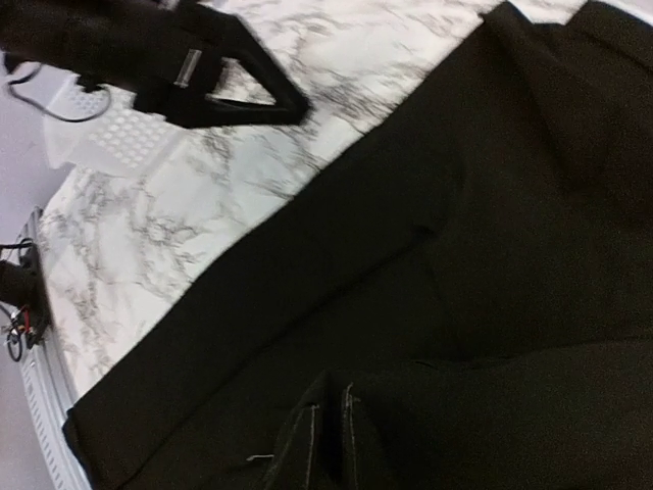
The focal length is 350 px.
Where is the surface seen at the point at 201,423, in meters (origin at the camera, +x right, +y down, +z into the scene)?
(-0.084, 0.130, 0.222)

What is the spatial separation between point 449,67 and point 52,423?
1.837 feet

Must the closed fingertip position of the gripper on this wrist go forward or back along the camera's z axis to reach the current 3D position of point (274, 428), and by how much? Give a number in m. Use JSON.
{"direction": "forward", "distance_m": 0.107}

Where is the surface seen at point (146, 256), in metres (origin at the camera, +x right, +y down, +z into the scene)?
(-0.171, 0.014, 0.322)

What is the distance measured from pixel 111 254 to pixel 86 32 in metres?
0.27

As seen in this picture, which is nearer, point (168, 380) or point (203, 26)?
point (203, 26)

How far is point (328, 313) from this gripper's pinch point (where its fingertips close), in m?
0.12

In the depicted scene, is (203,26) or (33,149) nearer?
(203,26)

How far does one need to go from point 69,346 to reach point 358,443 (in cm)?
40.1

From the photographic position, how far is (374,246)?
0.22 m

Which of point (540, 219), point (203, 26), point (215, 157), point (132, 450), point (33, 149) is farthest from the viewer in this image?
point (33, 149)

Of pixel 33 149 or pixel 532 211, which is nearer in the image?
pixel 532 211

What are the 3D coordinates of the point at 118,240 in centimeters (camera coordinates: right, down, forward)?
(-22.6, -0.2, 35.5)

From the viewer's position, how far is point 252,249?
10.33 inches

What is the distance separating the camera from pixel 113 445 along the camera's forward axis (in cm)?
23.8

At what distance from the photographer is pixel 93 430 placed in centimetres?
25.0

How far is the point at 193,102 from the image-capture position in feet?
0.56

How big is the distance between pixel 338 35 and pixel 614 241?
13.20 inches

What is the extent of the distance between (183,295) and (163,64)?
183 millimetres

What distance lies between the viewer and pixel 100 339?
30.7cm

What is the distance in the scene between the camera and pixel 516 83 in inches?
8.80

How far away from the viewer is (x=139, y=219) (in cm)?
35.2

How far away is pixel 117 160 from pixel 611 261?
1.471 feet

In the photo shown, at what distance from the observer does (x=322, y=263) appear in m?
0.23

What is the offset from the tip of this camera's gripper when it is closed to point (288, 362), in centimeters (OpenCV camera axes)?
(-2.0, 2.5, 12.2)

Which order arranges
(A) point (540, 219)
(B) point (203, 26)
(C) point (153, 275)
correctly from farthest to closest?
(C) point (153, 275)
(A) point (540, 219)
(B) point (203, 26)

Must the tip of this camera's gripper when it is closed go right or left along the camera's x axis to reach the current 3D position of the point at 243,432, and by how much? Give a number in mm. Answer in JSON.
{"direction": "left", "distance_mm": 51}
